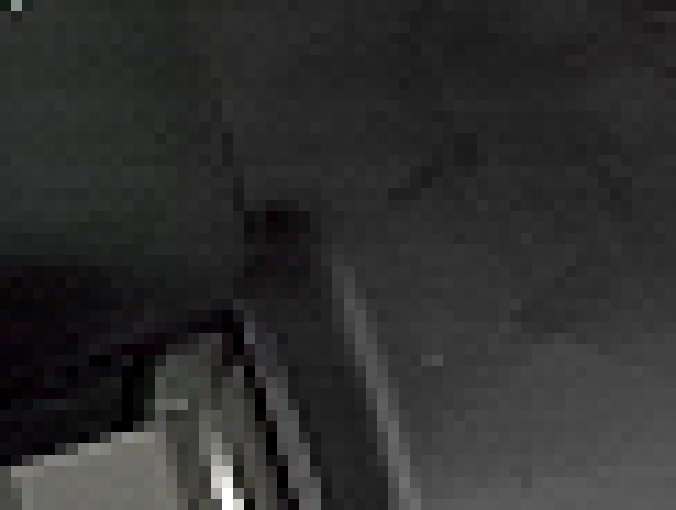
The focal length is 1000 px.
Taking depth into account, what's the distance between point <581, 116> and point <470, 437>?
134 mm.
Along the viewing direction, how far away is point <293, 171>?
447 mm.
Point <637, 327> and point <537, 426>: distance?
52 mm.
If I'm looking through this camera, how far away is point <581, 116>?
424 mm.
